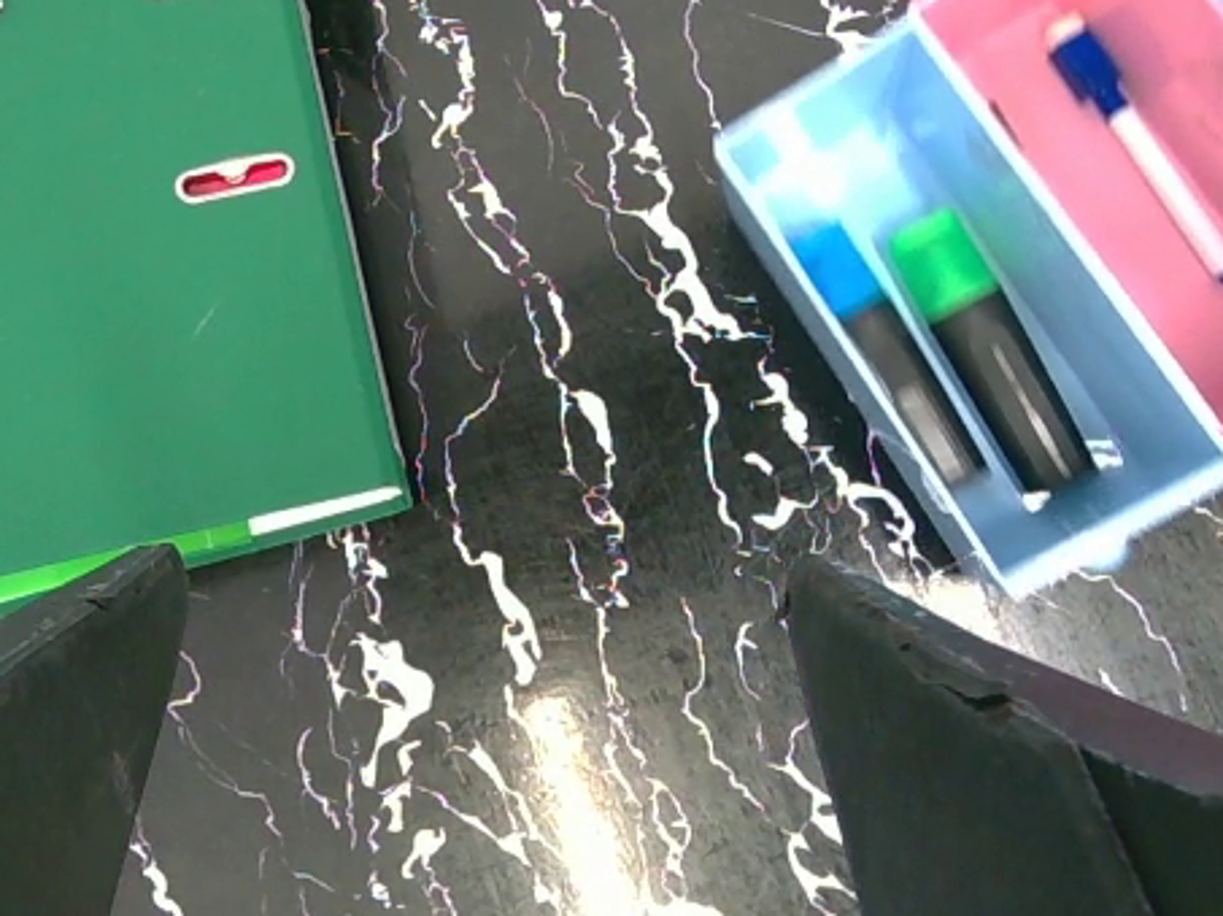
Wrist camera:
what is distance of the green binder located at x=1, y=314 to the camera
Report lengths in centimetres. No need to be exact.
The depth is 35 cm.
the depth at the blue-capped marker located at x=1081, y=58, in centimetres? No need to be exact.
Close to 37 cm.
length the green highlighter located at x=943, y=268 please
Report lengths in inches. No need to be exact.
Best guess, 4 in.
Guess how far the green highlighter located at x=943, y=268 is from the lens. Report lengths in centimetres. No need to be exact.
About 36 cm.
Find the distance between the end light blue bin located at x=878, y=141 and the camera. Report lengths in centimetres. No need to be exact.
Around 39 cm.
